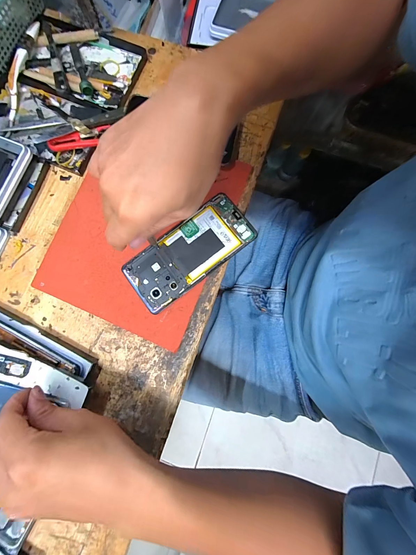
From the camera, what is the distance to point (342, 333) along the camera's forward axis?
334 mm

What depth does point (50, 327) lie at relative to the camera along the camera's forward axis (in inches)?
11.97

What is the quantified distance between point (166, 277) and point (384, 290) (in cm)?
24.3

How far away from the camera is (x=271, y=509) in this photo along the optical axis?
0.26 metres

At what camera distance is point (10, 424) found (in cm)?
20.2

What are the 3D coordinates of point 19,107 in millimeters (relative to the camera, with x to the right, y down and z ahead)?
(-268, -241, 309)

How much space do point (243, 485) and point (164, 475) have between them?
0.09 meters

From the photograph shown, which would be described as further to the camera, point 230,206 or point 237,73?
point 230,206

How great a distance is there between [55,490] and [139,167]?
240 millimetres

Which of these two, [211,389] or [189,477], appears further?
[211,389]

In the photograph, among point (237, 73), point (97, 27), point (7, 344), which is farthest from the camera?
point (97, 27)

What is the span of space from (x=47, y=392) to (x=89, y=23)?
483mm

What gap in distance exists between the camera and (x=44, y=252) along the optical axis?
0.31 meters

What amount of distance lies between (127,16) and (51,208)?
445 millimetres

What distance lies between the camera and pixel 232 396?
0.47m

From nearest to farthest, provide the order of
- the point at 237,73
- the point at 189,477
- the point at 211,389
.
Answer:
the point at 237,73 → the point at 189,477 → the point at 211,389

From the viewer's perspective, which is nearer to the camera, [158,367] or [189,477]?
[189,477]

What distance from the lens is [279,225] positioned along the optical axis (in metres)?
0.48

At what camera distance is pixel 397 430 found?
272mm

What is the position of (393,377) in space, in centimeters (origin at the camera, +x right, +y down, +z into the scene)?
(18.3, 9.7, 28.0)

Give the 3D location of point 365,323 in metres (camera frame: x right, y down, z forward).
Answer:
(0.177, 0.050, 0.312)

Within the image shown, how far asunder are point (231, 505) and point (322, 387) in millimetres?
223

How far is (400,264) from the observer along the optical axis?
10.91 inches
